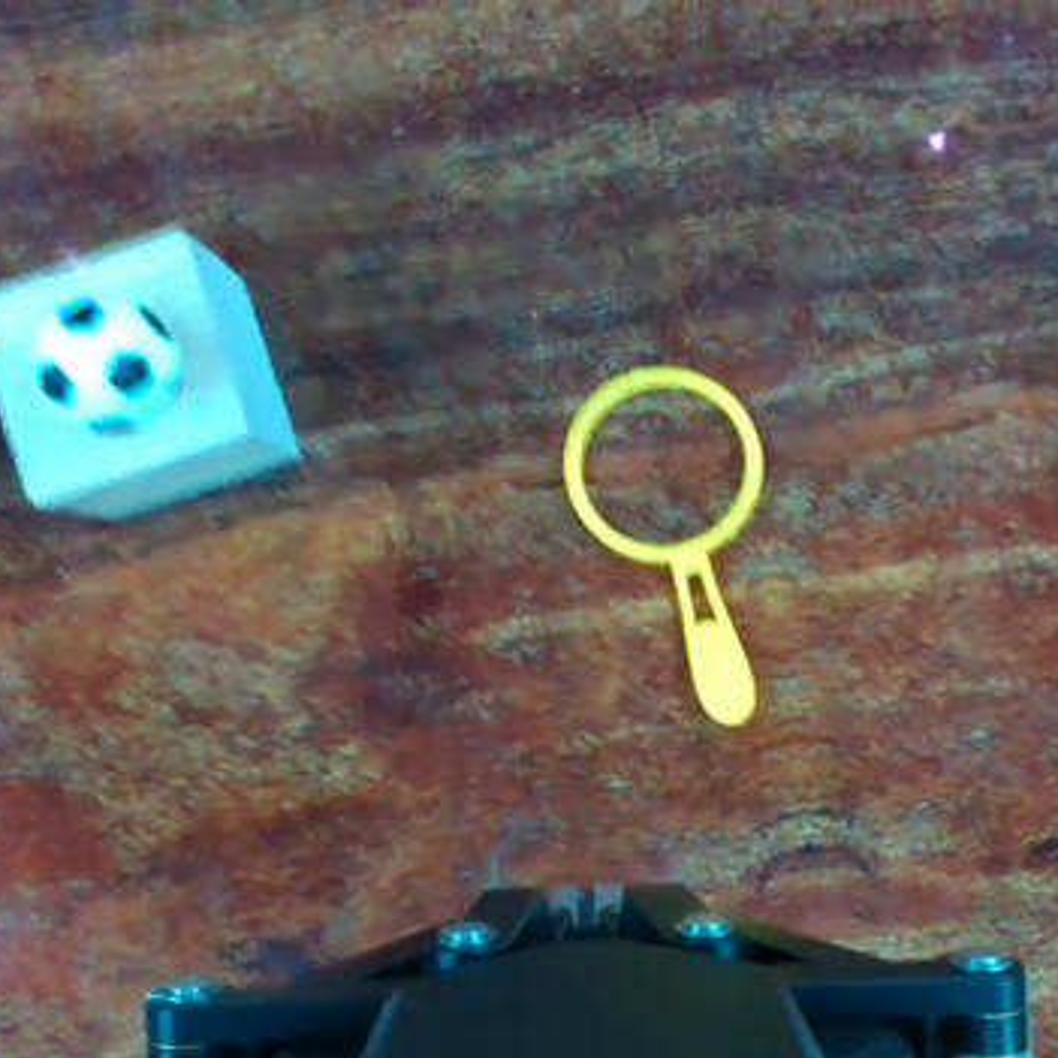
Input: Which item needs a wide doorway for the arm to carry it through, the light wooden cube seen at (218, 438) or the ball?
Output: the light wooden cube
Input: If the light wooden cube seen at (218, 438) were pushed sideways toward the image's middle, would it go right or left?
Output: right
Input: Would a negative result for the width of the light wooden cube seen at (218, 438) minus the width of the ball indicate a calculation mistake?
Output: yes
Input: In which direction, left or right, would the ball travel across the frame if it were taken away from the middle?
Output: left
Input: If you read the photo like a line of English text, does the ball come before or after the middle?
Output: before
